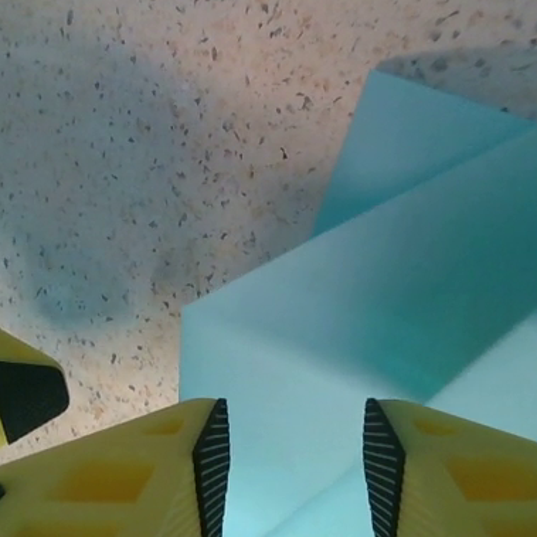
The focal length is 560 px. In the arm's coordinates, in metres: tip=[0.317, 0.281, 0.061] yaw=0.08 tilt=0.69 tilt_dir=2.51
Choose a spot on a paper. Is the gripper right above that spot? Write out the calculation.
Paper: pixel (458, 257)
Spot straight below the gripper: (357, 385)
Gap right in the image ≈ 0.020 m
Gap up in the image ≈ 0.027 m
Image right, in the arm's axes = (cos(yaw), sin(yaw)) = (cos(0.08), sin(0.08)) = (0.997, 0.080)
Image up, in the arm's axes = (-sin(yaw), cos(yaw)) = (-0.080, 0.997)
Move = gap right * image right + gap up * image up = 0.020 * (0.997, 0.080) + 0.027 * (-0.080, 0.997) = (0.018, 0.029) m
Target = tip + move = (0.317, 0.281) + (0.018, 0.029) = (0.335, 0.310) m
Distance to move = sqrt(0.018^2 + 0.029^2) = 0.034 m
Lined up (within 0.02 m)? 0.034 >= 0.02, so no
